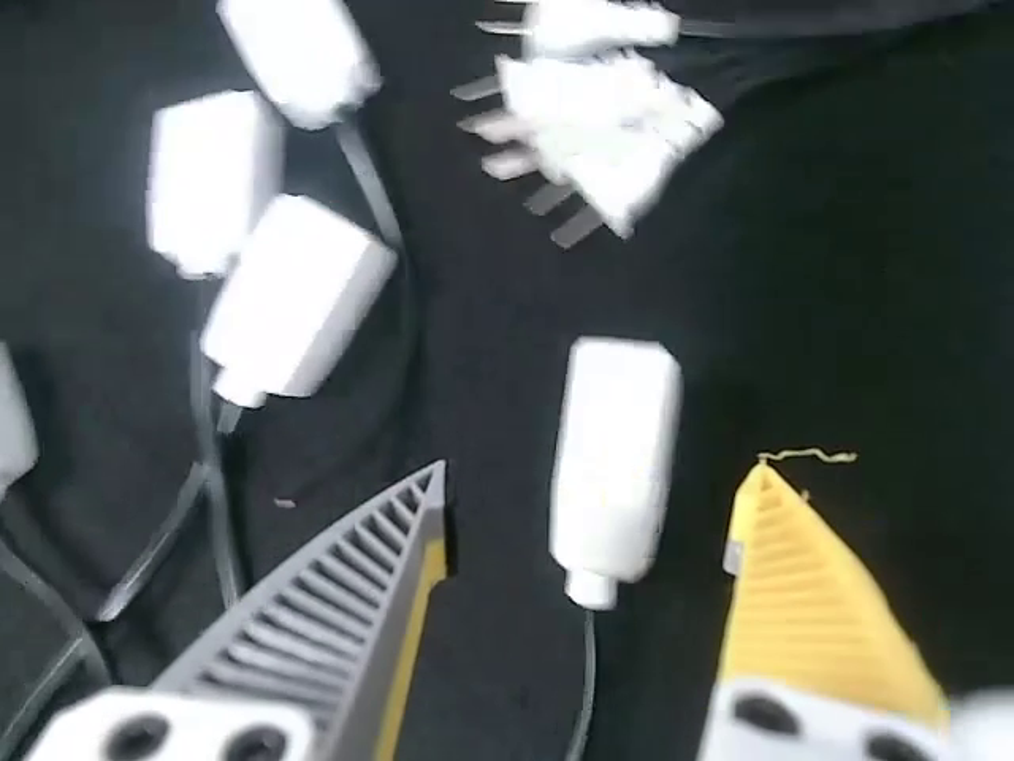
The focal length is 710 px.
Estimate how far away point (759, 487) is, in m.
0.122
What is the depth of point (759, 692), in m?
0.076
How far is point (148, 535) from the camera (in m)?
0.216
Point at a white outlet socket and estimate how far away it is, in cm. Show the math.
Pixel: (617, 460)
Endpoints: (593, 610), (630, 341)
Span in pixels = √((630 − 593)² + (610 − 341)²) = 272 px
Real span ≈ 6.4 cm
Distance from the camera = focal length × real span ÷ span in pixels = 710 × 6.4 ÷ 272 = 16.7 cm
